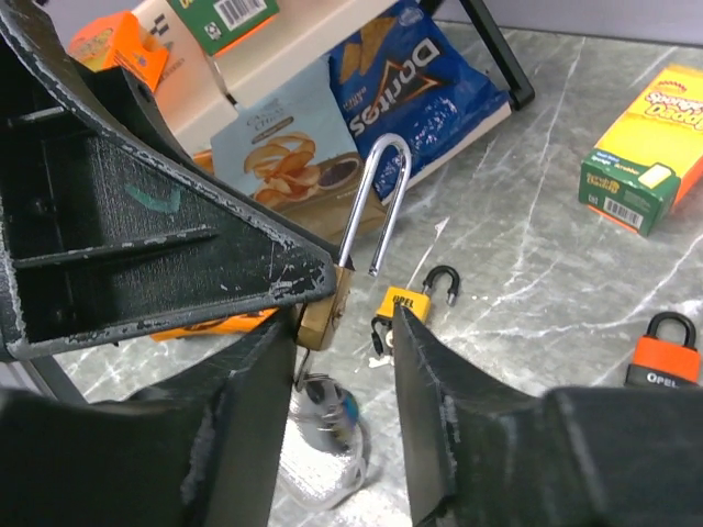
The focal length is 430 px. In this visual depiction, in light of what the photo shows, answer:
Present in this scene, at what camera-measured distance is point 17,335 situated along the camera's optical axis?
0.381ft

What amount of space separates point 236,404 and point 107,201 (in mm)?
87

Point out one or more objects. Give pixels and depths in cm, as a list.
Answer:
- brass padlock [325,310]: 13.3 cm

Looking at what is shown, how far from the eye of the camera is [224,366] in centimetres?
9.1

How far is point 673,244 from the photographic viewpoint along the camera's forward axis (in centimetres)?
38.0

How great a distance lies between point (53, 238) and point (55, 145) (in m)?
0.03

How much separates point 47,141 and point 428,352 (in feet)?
0.41

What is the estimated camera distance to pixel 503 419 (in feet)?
0.14

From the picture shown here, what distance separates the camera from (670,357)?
1.083ft

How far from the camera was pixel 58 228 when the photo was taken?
0.12m

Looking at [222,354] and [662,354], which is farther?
[662,354]

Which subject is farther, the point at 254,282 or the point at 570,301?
the point at 570,301

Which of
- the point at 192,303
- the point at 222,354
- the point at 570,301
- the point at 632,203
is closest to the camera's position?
the point at 222,354

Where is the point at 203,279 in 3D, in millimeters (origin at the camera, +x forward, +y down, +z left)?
(129, 5, 47)

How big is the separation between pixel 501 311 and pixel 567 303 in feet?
0.19

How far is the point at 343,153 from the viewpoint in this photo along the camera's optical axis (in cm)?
49.2

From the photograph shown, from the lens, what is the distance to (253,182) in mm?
517

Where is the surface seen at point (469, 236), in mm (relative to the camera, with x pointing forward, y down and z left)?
(459, -26, -117)
